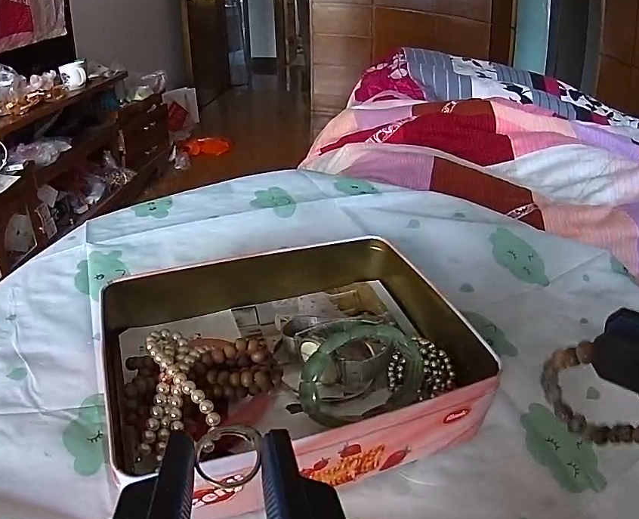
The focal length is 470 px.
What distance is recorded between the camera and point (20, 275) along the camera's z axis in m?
0.332

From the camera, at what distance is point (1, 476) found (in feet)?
0.584

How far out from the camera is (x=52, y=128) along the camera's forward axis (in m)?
1.468

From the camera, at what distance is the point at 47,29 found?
145.1cm

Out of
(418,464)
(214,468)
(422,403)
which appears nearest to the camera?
(214,468)

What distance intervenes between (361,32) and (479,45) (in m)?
0.778

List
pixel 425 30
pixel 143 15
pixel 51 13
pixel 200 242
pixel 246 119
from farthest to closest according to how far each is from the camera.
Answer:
pixel 246 119, pixel 425 30, pixel 143 15, pixel 51 13, pixel 200 242

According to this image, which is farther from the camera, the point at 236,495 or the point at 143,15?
the point at 143,15

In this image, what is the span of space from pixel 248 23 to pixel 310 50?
2026mm

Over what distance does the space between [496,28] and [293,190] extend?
9.266 ft

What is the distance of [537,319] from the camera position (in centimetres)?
33.5

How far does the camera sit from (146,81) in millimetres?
1800

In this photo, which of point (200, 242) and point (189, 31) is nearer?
point (200, 242)

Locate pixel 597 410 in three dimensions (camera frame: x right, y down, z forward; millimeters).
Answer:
(189, 89, 257)

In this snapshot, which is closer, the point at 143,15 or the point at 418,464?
the point at 418,464

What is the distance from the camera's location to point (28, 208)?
1.201 meters

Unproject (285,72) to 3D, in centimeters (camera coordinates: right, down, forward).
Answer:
(-27.1, -187.7, 439.1)

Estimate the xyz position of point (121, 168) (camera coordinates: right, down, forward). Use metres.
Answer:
(-0.775, -0.388, 1.732)

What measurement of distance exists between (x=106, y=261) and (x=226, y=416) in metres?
0.194

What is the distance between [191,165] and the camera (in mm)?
2228

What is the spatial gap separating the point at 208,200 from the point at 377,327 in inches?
10.40

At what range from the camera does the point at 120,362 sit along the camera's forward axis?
25.4 cm

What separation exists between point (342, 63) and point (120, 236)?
114.32 inches
